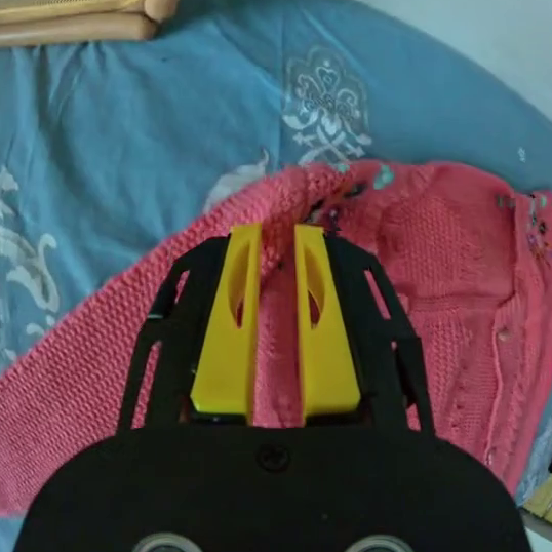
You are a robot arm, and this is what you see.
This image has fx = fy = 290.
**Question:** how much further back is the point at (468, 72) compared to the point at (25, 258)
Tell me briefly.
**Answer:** The depth of the point at (468, 72) exceeds that of the point at (25, 258) by 12.6 centimetres.

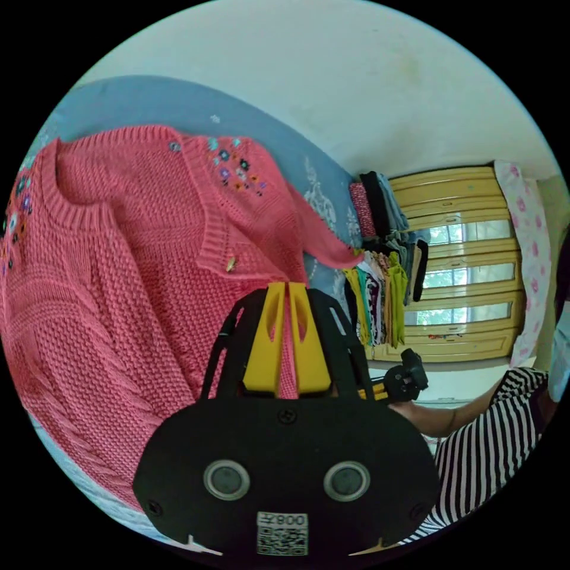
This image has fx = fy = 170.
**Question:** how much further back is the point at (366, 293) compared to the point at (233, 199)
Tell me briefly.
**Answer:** The depth of the point at (366, 293) exceeds that of the point at (233, 199) by 36.1 centimetres.

